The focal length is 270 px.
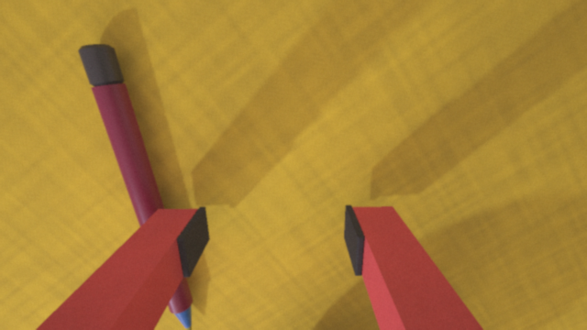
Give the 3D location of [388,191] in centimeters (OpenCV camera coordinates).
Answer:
(3.5, 1.0, 10.1)

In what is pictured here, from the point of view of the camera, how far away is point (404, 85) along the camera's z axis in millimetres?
89

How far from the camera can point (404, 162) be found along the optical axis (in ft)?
0.319

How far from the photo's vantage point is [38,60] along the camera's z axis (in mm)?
84

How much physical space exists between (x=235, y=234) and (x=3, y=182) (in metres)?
0.084

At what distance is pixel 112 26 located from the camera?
3.21 inches

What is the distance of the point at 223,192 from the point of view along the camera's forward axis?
0.099 meters

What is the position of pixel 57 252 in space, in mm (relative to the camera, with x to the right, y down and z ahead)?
(-92, 34, 106)

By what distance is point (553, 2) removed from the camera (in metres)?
0.082

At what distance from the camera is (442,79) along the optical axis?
0.290 feet

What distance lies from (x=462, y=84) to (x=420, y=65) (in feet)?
0.053

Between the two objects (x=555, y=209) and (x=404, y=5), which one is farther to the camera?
(x=555, y=209)

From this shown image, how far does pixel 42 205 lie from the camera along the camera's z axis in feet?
0.326

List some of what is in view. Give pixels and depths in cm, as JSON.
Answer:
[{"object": "pen", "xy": [128, 148], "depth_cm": 8.5}]

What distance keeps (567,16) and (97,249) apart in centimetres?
18.1

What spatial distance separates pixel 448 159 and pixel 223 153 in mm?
80

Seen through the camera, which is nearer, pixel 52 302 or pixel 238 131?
pixel 238 131
